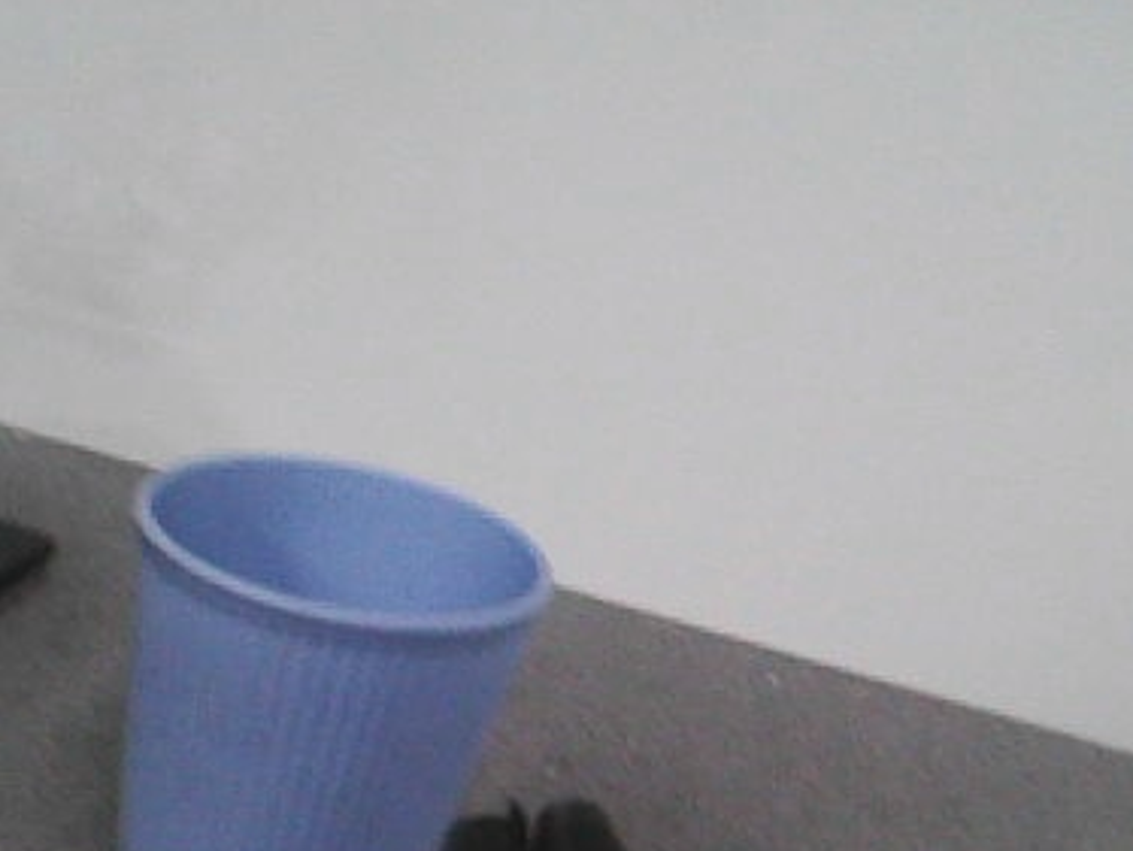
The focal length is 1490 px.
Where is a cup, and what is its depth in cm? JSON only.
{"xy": [365, 622], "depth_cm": 24.7}
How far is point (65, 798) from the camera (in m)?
0.37
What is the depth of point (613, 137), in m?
0.53
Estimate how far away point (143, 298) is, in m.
0.57
